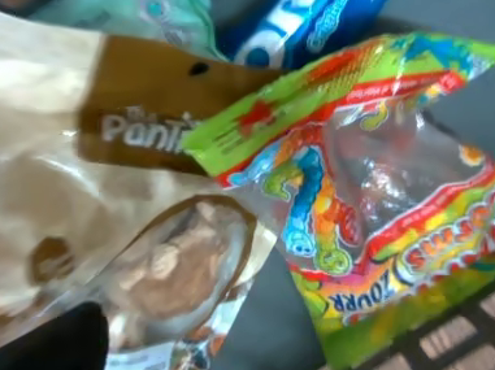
If the gummy pack @ (398,217) were moved to the other side of the Oreo pack @ (320,8), which way would it travel in the picture, right or left?
left
Suppose the image were accidentally flipped horizontally. Would the gummy pack @ (398,217) then show up to the left or right of the Oreo pack @ (320,8)?
left
If the left and right halves of the photo were swapped, would the part of the brown bag @ (35,164) end up in the left half?
no
Should a person facing the camera turn right to look at the brown bag @ (35,164)?
yes
Sweeping a ruler's edge bottom-to-top across the picture, which object does it meet first, the gummy pack @ (398,217) or the Oreo pack @ (320,8)?
the gummy pack
